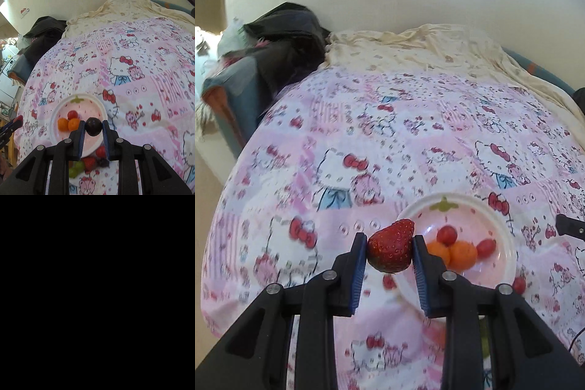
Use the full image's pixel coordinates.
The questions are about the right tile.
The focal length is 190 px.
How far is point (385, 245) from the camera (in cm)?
10.9
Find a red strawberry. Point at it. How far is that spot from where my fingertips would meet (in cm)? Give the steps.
Where the fingertips would meet: at (388, 241), depth ≈ 13.1 cm
Red strawberry: at (391, 246), depth ≈ 10.8 cm
Forward = object depth - fingertip depth = 10.8 - 13.1 = -2.3 cm
Right of the fingertips ≈ 0.2 cm
Down from the fingertips ≈ -0.3 cm
Total distance = √(forward² + right² + down²) = √((-2.3)² + 0.2² + (-0.3)²) = 2.3 cm
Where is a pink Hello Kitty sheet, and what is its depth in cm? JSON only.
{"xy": [387, 133], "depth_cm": 39.3}
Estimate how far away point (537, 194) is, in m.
0.309
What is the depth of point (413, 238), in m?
0.113
